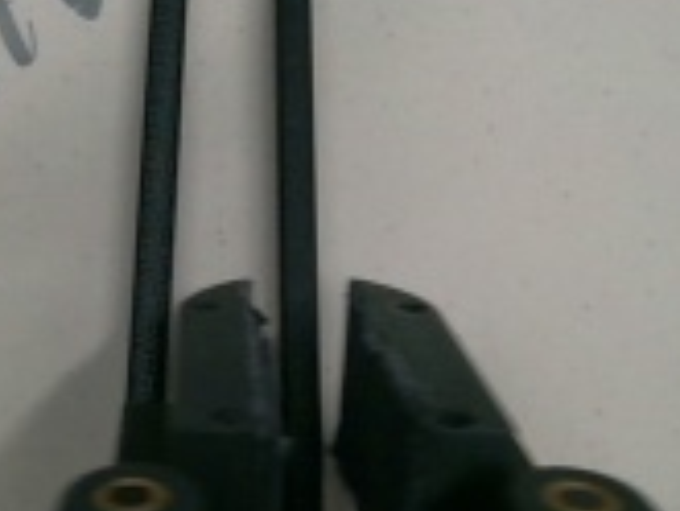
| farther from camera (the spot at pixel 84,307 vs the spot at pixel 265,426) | the spot at pixel 84,307 |
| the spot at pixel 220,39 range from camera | 13.9 centimetres |
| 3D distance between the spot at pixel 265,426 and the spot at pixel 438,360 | 1.9 centimetres |
